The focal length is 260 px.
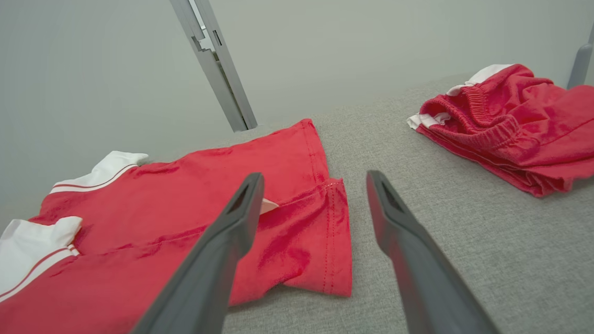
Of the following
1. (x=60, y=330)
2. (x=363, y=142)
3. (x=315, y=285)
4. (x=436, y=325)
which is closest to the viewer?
(x=436, y=325)

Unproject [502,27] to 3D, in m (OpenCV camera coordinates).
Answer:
(0.524, -0.355, 0.607)

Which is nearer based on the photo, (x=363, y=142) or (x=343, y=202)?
(x=343, y=202)

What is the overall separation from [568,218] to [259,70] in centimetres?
63.7

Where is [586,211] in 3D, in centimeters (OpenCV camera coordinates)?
(20.8, 3.3, 16.9)

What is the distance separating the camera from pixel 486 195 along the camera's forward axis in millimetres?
200

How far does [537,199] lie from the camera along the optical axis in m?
0.19

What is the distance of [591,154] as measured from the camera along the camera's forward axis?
17.7 cm

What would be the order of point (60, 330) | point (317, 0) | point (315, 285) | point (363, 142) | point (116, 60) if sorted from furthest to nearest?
1. point (116, 60)
2. point (317, 0)
3. point (363, 142)
4. point (60, 330)
5. point (315, 285)

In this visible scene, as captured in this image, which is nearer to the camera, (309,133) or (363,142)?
(363,142)

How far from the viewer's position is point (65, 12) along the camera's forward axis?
1.847 feet

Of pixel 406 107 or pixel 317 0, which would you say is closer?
pixel 406 107

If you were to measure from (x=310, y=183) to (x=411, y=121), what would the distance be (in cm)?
15.2

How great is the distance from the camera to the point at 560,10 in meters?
0.58

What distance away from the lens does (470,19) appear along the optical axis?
59.7cm

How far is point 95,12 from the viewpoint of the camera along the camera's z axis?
566 mm

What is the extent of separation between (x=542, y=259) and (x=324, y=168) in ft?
0.60

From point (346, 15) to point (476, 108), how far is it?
464 mm

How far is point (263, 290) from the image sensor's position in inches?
6.76

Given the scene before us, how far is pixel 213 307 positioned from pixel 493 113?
0.977 ft

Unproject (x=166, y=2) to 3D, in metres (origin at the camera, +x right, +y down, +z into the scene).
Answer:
(-0.294, -0.370, 0.562)

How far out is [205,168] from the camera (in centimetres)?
32.5

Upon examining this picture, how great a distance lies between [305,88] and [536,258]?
61.3 centimetres
